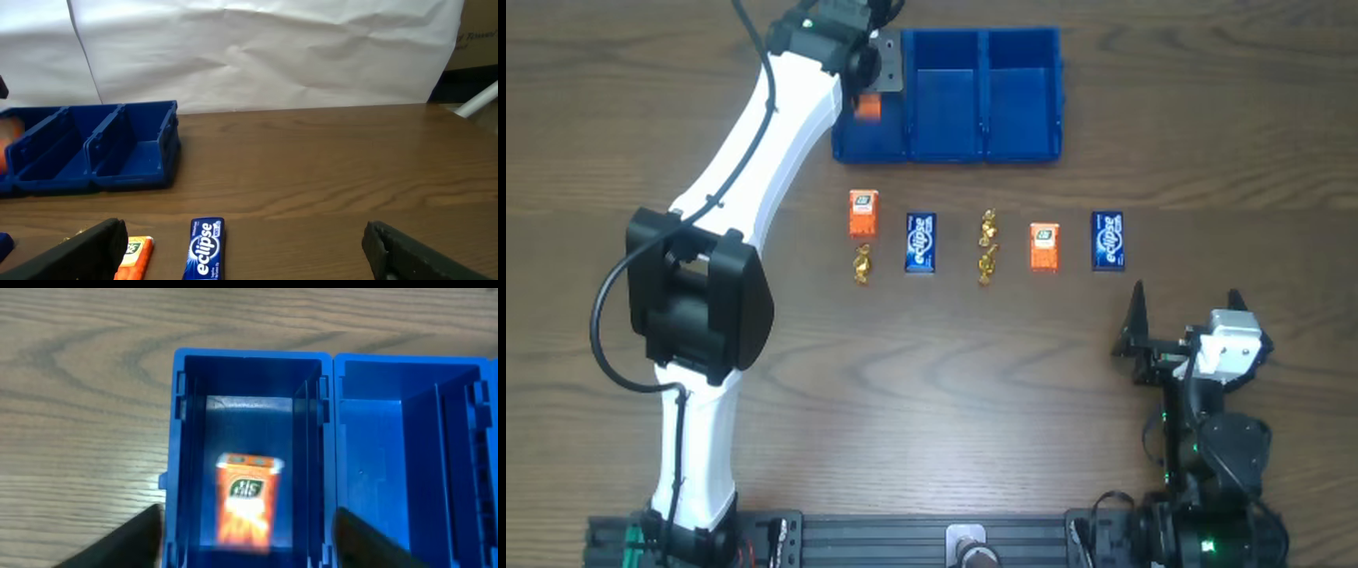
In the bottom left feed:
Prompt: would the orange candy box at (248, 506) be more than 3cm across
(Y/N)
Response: Y

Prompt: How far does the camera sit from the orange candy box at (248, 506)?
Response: About 17.6cm.

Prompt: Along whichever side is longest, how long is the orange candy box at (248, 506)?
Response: Roughly 6.6cm at its longest.

